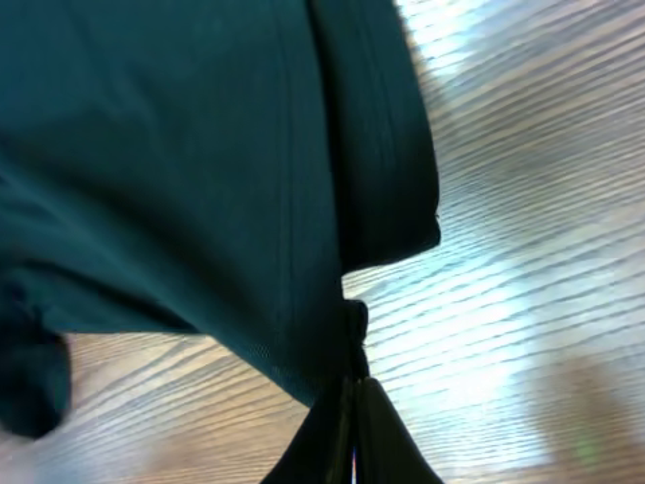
Operator: depth from camera for the black T-shirt near (168, 175)
Robot: ~26.3 centimetres.
Operator: For this image, determine the depth of the spot at pixel (507, 320).
Robot: ~24.3 centimetres.
Operator: The spot at pixel (612, 47) and the spot at pixel (534, 231): which is further from the camera?
Robot: The spot at pixel (534, 231).
